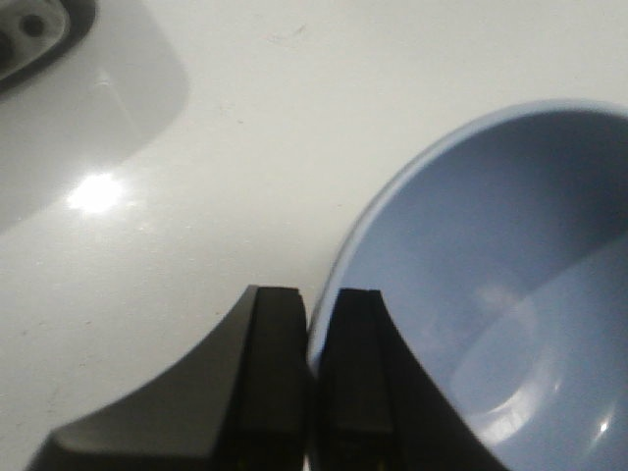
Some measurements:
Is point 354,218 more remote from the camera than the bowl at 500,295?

Yes

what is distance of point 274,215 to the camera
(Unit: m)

Point 274,215 sits 0.336 meters from the camera.

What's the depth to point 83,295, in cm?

The z-distance from the camera to point 83,295 is 31.3 centimeters.

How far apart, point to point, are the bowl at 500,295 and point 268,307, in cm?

The Euclidean distance from the bowl at 500,295 to point 268,307 measures 9.1 centimeters.

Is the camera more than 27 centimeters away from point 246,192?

Yes

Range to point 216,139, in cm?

The distance from the camera to point 216,139 is 35.1 centimeters.

